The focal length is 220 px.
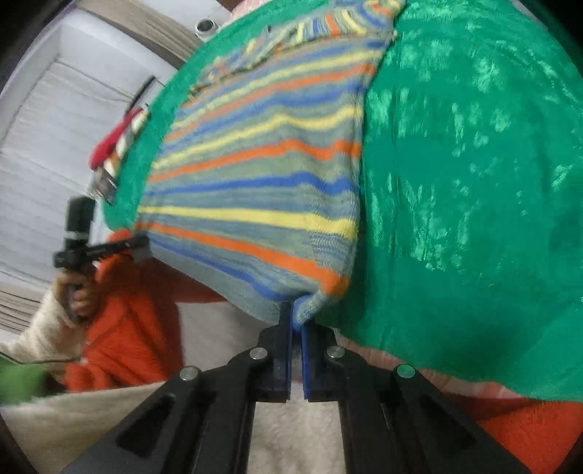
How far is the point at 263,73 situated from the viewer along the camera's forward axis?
0.549 feet

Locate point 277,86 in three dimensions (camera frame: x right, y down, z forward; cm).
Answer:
(-1.4, -12.9, 14.4)

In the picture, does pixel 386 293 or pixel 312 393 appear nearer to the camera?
pixel 312 393

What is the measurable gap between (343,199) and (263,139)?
2.77 inches

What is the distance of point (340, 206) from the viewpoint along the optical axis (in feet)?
0.306

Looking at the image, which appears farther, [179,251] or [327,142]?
[179,251]

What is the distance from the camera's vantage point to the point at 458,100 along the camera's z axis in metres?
0.073

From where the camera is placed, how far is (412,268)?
0.081 meters

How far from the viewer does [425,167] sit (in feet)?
0.263

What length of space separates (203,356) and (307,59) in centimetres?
95.5

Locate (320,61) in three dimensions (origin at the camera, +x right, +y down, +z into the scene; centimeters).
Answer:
(2.0, -14.6, 12.8)

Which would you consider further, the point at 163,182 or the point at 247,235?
the point at 163,182

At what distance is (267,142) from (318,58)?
0.309ft

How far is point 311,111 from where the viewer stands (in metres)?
0.117

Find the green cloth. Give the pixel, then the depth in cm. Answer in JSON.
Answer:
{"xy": [474, 182], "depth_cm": 6.6}

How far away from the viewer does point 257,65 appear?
0.186 metres

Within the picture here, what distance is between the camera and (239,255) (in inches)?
4.80

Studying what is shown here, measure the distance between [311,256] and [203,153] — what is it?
0.475 ft
